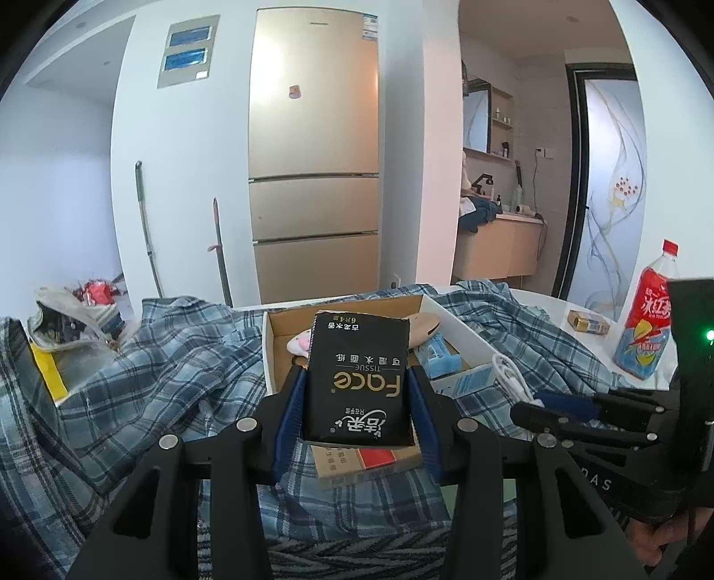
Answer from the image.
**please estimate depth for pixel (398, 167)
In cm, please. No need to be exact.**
Approx. 139 cm

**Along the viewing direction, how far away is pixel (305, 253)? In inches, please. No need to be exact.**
Approx. 43 in

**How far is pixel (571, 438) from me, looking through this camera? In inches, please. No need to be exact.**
Approx. 4 in

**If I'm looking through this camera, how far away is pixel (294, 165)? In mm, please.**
Approx. 935 mm

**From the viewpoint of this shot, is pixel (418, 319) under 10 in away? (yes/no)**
No

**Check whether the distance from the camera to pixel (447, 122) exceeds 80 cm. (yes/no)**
Yes

